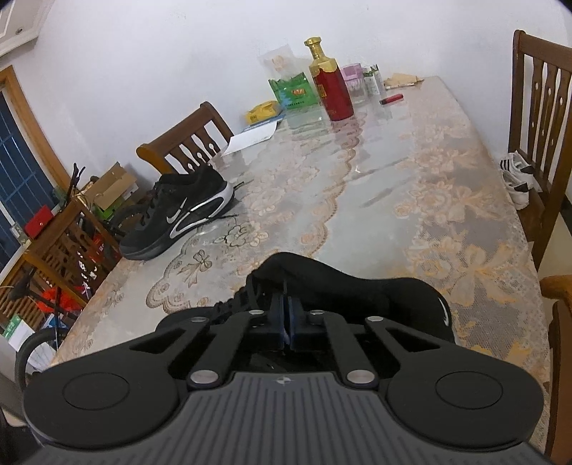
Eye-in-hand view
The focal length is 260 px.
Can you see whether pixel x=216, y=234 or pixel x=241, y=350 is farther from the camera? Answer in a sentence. Pixel x=216, y=234, it's more distant.
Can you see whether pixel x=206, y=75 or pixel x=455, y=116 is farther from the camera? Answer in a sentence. Pixel x=206, y=75, it's more distant.
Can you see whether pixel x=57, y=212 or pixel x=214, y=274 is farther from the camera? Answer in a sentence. Pixel x=57, y=212, it's more distant.
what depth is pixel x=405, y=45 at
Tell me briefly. Estimated at 75.0 centimetres.
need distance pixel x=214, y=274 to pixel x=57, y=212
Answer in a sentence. That's roughly 216.9 centimetres.
